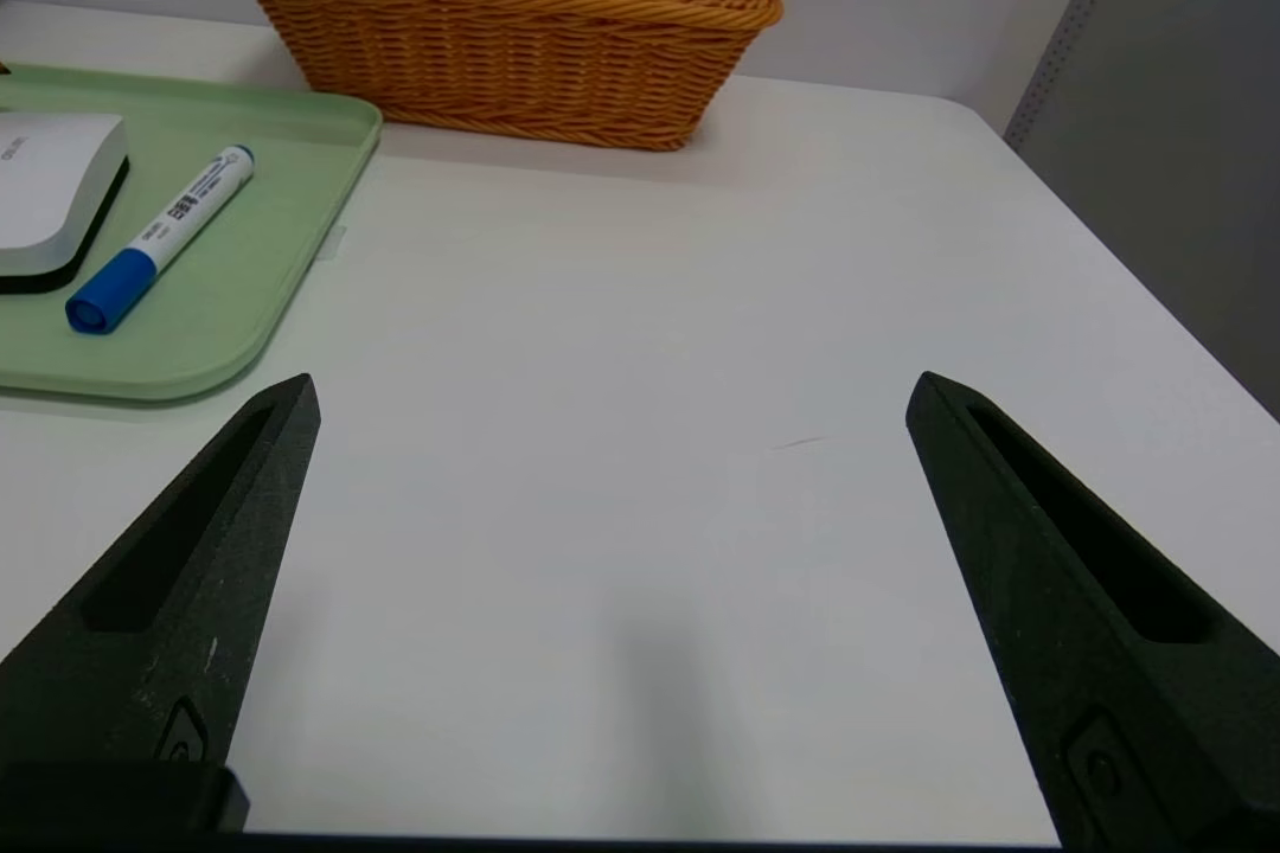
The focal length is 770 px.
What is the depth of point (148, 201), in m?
0.353
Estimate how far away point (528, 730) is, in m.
0.187
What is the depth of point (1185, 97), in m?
0.589
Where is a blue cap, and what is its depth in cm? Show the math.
Position in the image: (103, 300)
Opposite edges: (75, 330), (149, 256)
Apparent size = sqrt((149 - 75)^2 + (330 - 256)^2) = 105 px
Physical size ≈ 4.0 cm
Depth = focal length * physical size / apparent size = 770 * 4.0 / 105 = 29.3 cm
